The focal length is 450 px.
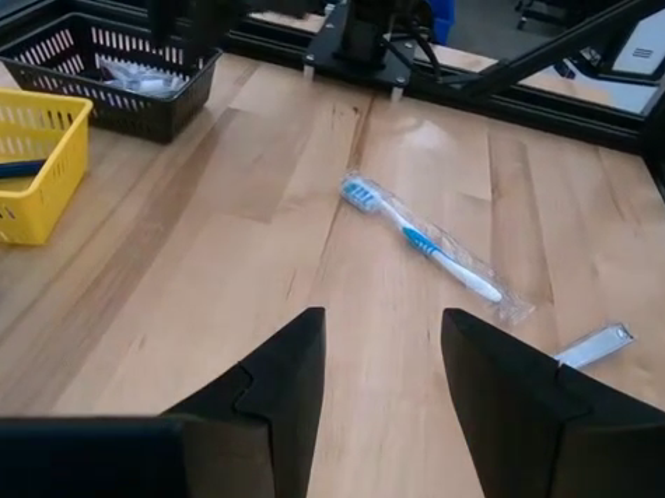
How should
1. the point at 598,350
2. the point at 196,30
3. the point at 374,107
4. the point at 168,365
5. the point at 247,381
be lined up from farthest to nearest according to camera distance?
the point at 374,107 > the point at 196,30 > the point at 598,350 > the point at 168,365 > the point at 247,381

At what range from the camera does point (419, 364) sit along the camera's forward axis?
29.1cm

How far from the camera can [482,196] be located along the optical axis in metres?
0.428

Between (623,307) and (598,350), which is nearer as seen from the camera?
(598,350)

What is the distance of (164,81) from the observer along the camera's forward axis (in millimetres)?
433

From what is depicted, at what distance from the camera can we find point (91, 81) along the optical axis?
0.369 metres

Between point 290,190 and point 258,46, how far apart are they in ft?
0.822

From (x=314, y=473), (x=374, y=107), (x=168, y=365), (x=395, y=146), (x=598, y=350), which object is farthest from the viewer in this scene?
(x=374, y=107)

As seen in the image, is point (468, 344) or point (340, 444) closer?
point (468, 344)

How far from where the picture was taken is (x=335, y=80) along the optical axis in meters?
0.542

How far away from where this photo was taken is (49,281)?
294 millimetres

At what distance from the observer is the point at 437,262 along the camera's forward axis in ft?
1.172

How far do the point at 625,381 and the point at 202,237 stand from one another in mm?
317

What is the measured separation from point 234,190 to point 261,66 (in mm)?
231

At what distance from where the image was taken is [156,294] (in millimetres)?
299

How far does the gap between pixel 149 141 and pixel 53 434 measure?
1.357ft

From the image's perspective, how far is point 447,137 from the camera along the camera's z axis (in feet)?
1.614

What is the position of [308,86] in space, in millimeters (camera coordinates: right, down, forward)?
(-27, -188, 524)

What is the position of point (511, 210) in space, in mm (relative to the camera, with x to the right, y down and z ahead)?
(168, -36, 419)

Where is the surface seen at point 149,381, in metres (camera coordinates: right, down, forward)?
(-0.104, 0.075, 0.259)

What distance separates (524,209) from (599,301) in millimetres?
111

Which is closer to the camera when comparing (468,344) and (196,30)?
(468,344)

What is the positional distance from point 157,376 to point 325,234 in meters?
0.162
